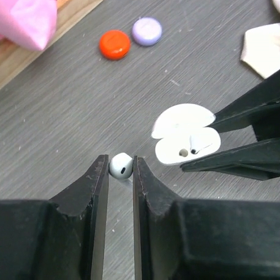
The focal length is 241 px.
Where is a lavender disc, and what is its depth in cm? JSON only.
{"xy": [147, 31], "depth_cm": 38.3}
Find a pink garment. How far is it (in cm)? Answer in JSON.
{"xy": [5, 10], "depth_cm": 23.7}
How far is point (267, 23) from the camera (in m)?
0.42
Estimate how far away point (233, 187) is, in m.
0.32
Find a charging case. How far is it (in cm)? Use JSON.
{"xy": [186, 139], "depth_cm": 17.5}
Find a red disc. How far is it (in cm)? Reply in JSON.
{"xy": [114, 44], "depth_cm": 37.5}
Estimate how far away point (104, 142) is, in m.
0.34
